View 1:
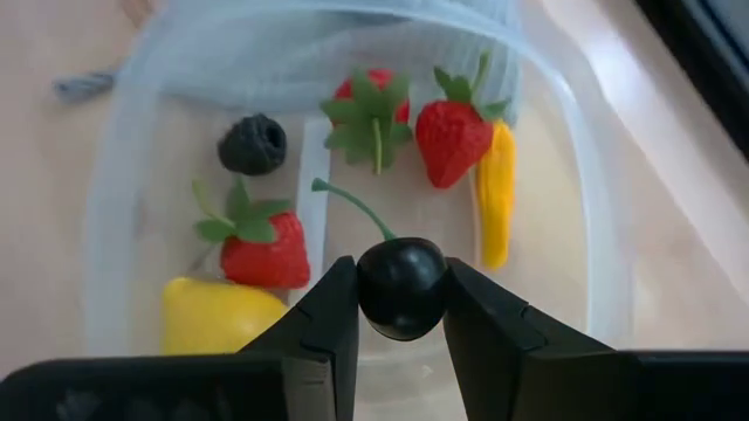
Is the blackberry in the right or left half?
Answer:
Left.
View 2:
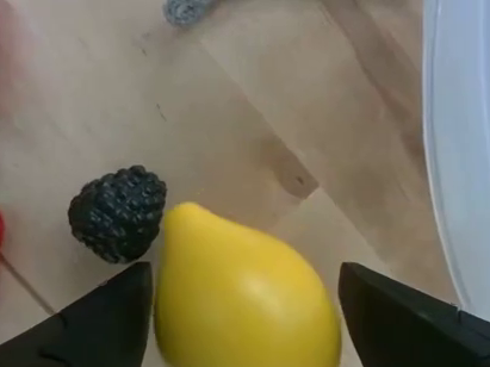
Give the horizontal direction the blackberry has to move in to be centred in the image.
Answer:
Right.
